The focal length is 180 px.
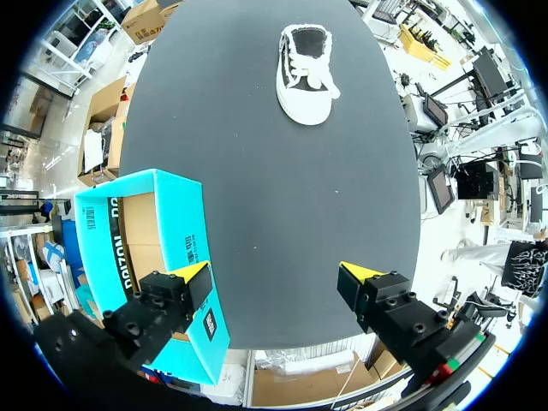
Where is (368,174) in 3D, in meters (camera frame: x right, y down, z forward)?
(0.182, -0.052, 0.320)

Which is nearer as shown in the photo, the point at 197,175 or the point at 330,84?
the point at 330,84

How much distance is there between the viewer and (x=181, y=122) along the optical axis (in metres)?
0.306

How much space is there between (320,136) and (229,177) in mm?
184

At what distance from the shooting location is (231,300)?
313mm

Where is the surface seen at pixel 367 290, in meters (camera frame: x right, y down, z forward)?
(0.044, 0.043, 0.071)

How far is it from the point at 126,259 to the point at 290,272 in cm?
35.3

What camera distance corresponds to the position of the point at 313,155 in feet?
1.034

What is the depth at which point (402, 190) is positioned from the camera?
0.323 m

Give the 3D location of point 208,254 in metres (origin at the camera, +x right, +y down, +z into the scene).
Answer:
(-0.122, 0.097, 0.302)

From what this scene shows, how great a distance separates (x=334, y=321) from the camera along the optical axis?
12.59 inches

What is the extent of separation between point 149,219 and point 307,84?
0.387 metres

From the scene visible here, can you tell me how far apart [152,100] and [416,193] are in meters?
0.651

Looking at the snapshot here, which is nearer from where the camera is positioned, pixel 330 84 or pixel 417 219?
pixel 330 84

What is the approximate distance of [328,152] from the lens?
31.6 centimetres

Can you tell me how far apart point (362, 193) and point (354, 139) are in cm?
10.7

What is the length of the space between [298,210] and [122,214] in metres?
0.375

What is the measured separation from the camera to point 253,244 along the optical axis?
31.3cm

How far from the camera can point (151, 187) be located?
24.9 cm

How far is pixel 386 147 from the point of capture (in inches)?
12.64

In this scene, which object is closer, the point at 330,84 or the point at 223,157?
the point at 330,84
